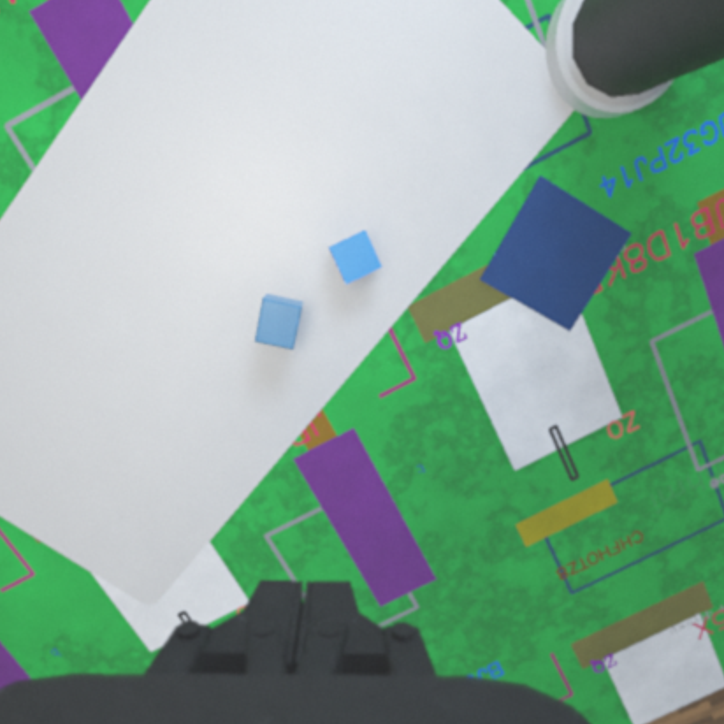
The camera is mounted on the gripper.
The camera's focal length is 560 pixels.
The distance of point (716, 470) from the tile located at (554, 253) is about 24cm.
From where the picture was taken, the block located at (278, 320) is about 37cm away.
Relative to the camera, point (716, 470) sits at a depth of 47cm.
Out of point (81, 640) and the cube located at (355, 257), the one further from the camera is point (81, 640).
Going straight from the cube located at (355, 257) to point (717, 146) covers 27cm.
